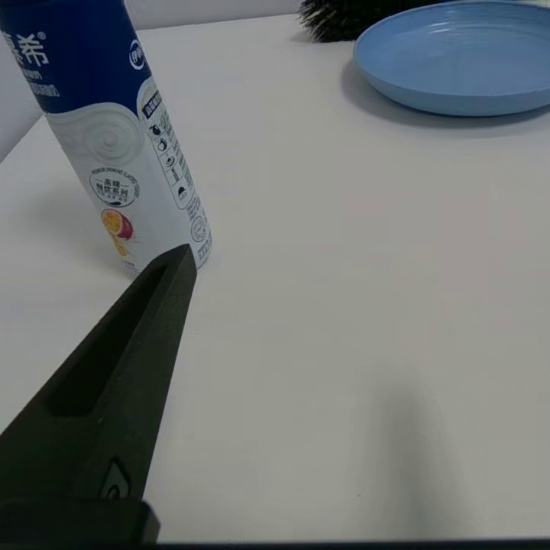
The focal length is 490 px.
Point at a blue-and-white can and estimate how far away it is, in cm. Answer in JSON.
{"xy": [71, 39], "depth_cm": 17.9}
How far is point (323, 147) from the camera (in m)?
0.355
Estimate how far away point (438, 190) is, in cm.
30.6
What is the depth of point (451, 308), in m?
0.236
